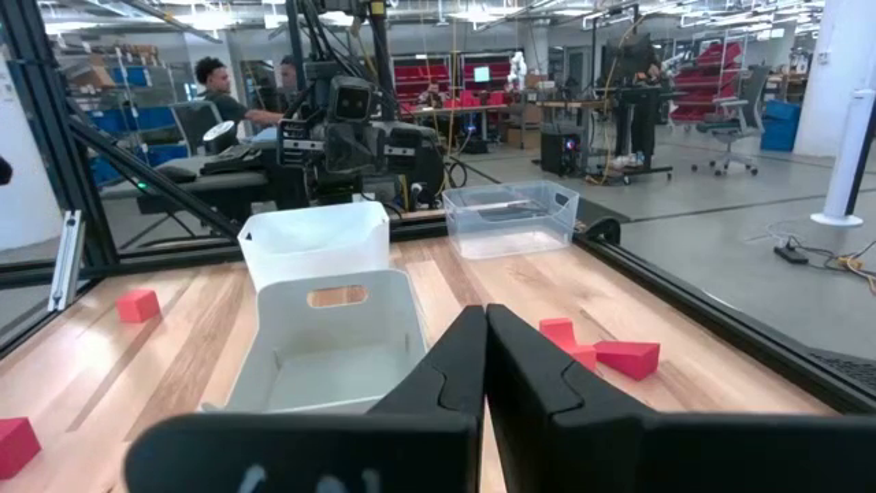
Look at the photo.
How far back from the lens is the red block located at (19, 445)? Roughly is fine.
I'd say 32 centimetres.
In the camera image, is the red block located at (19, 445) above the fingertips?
No.
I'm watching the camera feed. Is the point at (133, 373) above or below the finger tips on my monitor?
In the photo, the point at (133, 373) is below the finger tips.
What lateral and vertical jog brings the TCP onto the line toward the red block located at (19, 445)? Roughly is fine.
Move the gripper 32 centimetres to the left and 19 centimetres down.
